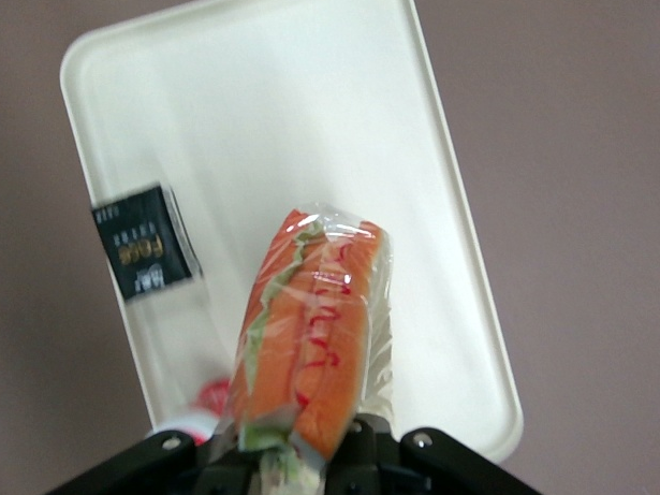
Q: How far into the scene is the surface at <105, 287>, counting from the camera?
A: 32.0 centimeters
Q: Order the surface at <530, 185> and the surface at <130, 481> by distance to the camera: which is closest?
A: the surface at <130, 481>
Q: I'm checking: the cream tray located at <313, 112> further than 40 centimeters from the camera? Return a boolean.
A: false
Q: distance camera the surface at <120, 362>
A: 32.0 centimeters
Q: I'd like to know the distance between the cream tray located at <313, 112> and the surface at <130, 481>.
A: 26.8 centimeters
